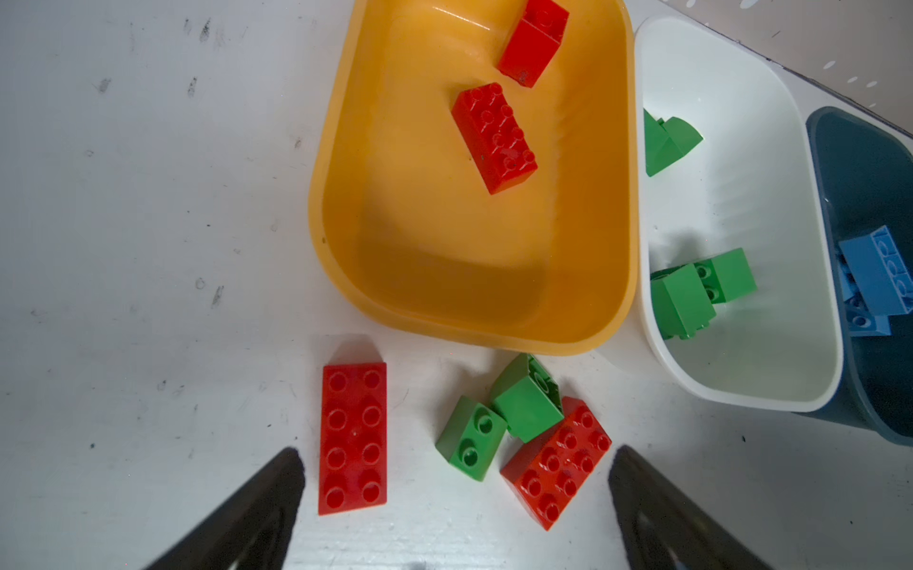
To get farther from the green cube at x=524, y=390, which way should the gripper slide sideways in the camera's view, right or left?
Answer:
left
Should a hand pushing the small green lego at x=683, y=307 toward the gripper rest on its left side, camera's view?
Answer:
no
